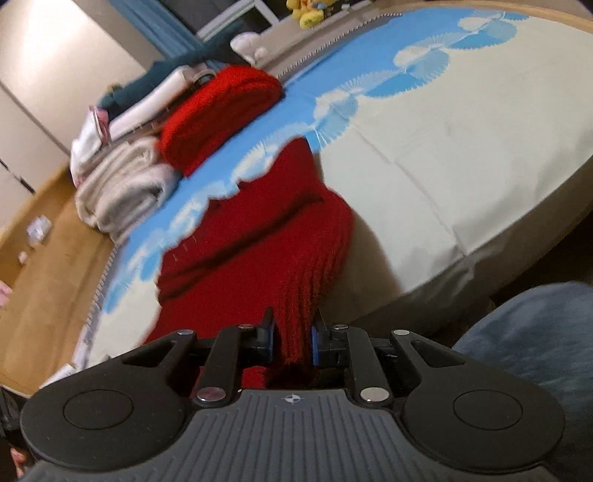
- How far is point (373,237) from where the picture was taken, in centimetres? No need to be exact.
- It's about 37 cm away.
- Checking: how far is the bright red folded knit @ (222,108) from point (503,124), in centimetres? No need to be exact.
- Best guess: 99 cm.
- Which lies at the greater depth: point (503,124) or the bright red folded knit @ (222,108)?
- The bright red folded knit @ (222,108), by depth.
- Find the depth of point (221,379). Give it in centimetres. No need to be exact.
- Point (221,379) sits about 6 cm away.
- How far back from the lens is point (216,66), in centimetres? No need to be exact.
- 106 cm, roughly.
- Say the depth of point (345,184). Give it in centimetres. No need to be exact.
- Close to 48 cm.
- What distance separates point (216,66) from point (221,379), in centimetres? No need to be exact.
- Somewhere around 136 cm.
